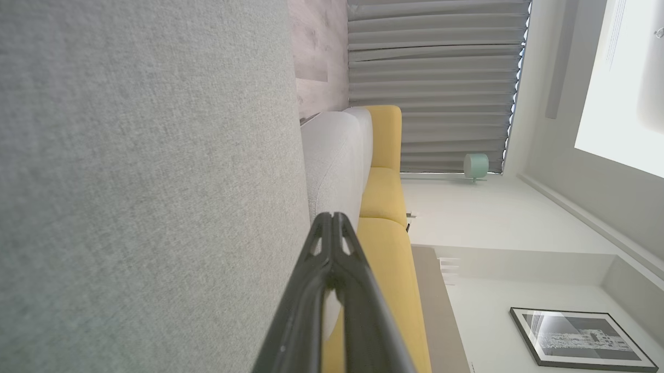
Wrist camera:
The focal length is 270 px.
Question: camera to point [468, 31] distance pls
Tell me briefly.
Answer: That's 10.4 feet.

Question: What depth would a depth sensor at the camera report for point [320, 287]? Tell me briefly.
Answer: I'd estimate 0.2 feet.

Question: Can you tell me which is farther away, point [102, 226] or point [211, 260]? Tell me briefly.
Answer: My answer is point [211, 260].

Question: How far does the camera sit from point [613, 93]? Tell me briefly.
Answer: Point [613, 93] sits about 7.0 feet away.

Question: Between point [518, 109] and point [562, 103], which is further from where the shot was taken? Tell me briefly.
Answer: Point [518, 109] is farther.

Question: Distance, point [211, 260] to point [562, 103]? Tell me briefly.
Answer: About 12.6 feet, straight-line.

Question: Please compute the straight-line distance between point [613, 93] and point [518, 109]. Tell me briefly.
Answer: Best guess: 3.9 feet.

